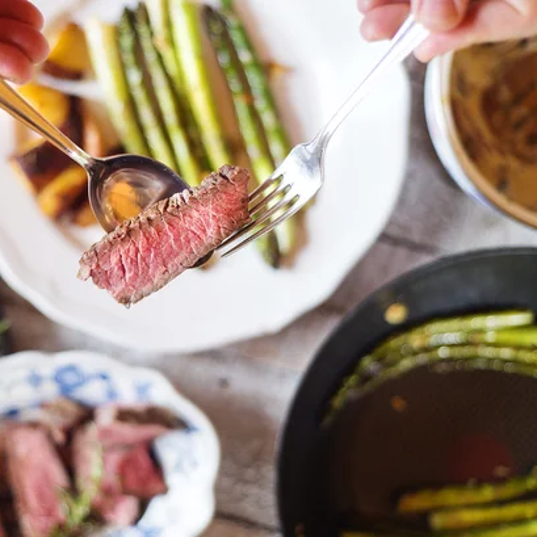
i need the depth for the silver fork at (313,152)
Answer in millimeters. 508
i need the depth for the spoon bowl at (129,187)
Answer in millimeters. 529
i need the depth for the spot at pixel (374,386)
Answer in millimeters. 654
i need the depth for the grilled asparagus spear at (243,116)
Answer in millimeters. 653
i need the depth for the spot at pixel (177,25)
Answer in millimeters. 646
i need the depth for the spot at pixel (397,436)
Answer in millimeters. 661
